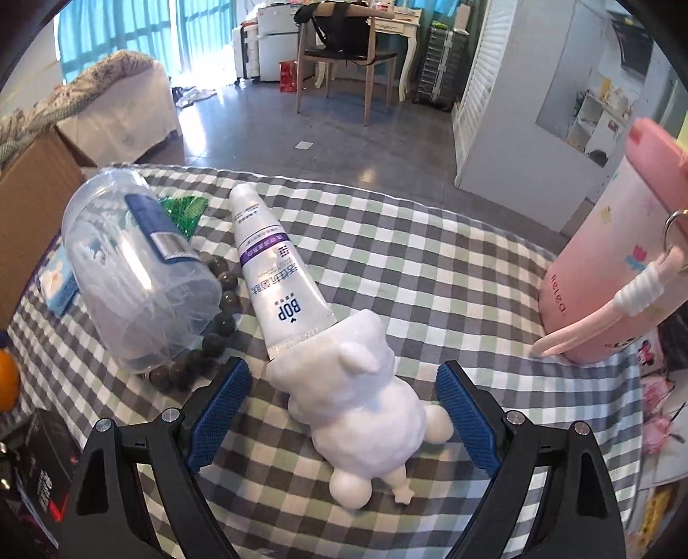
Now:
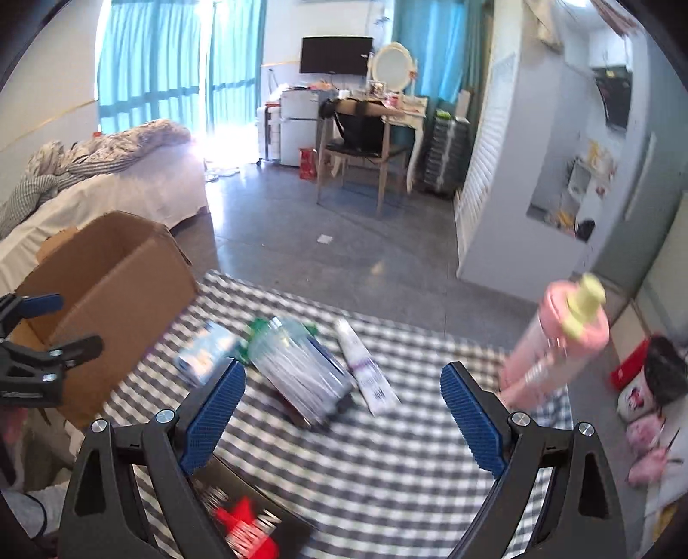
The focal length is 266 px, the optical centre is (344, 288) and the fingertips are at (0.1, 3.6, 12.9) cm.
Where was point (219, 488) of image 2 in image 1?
[47, 473]
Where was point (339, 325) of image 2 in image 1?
[239, 191]
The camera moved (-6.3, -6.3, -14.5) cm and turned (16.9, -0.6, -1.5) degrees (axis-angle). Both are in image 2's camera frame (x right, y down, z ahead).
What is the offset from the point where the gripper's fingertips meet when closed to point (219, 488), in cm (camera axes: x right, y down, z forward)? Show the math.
Match in image 1: (47, 473)
Lens distortion: too large to triangulate
Depth ≈ 15.5 cm
Right of the camera ≈ -10.3 cm
Down from the camera ≈ 16.6 cm
From the fingertips = (right, down, depth) - fingertips = (-10.3, 16.6, 15.5) - (0.1, 3.6, 12.9) = (-10.4, 13.0, 2.6) cm
Between the fingers? no
